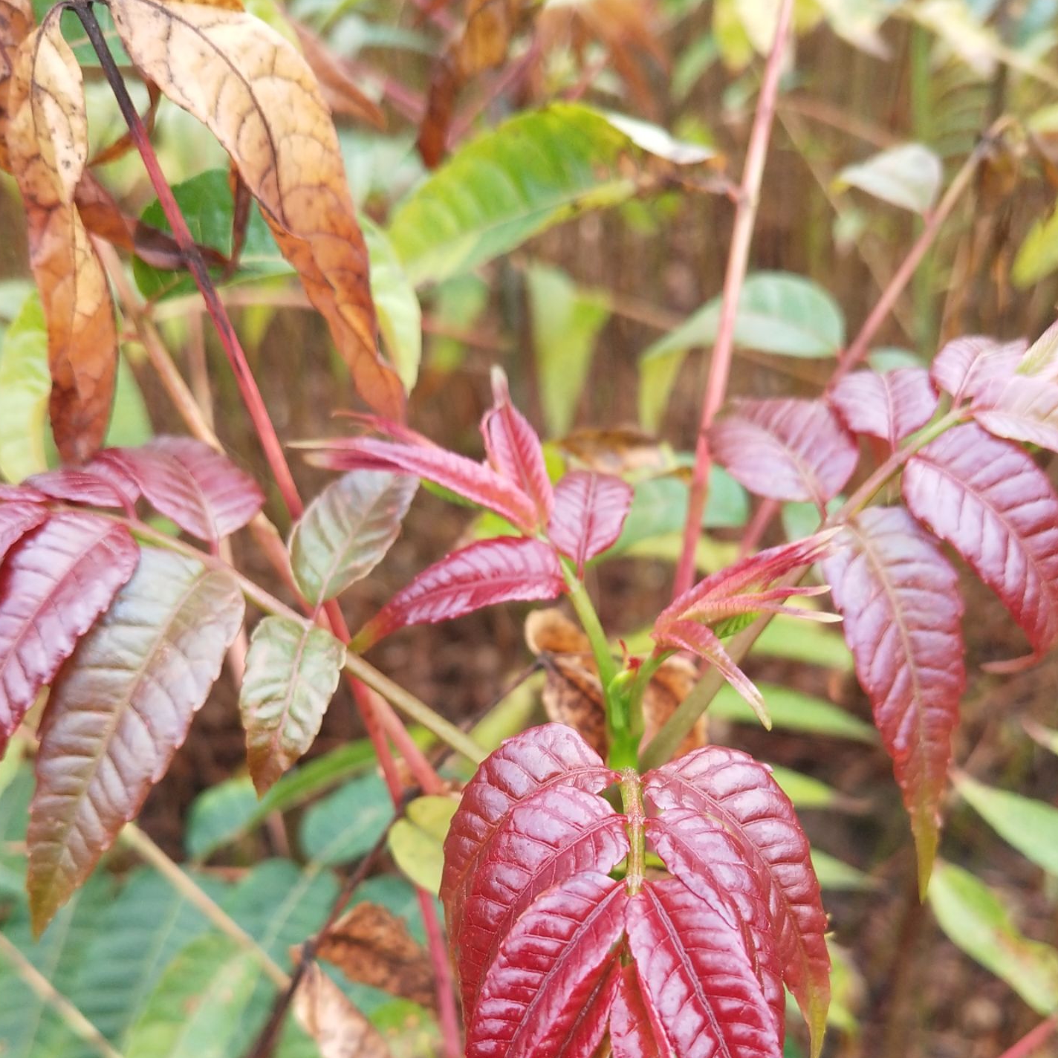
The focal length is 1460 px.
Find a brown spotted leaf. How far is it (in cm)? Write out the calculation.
Position in the image: (272, 154)
Edges: (180, 4), (402, 408)
Apparent span = √((402 − 180)² + (408 − 4)²) = 461 px
Actual span ≈ 9.6 cm
Distance = focal length × actual span ÷ apparent span = 1460 × 9.6 ÷ 461 = 30.4 cm
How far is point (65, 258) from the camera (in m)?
0.315
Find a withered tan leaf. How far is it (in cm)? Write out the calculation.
Position in the image: (63, 240)
Edges: (39, 27), (88, 459)
Apparent span = √((88 − 39)² + (459 − 27)²) = 435 px
Actual span ≈ 9.3 cm
Distance = focal length × actual span ÷ apparent span = 1460 × 9.3 ÷ 435 = 31.2 cm
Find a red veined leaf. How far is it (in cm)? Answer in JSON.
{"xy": [719, 1041], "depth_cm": 25.8}
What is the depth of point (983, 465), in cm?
32.0
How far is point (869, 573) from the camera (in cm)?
31.3
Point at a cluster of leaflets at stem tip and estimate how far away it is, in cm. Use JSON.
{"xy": [631, 986], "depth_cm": 26.6}
